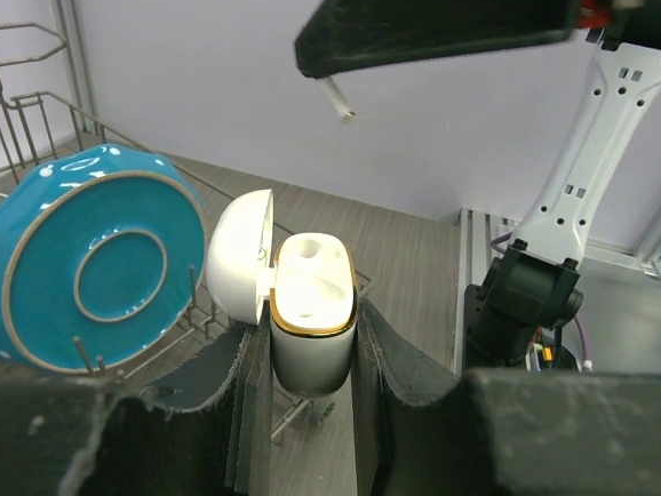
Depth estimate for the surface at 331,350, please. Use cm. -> ~10.8cm
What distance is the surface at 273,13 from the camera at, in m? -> ~0.674m
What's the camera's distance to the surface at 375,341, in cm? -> ~10.2cm
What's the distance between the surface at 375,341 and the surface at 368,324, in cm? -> ~1.3cm
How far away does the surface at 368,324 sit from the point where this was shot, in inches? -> ~4.5in
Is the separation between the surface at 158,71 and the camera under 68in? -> yes
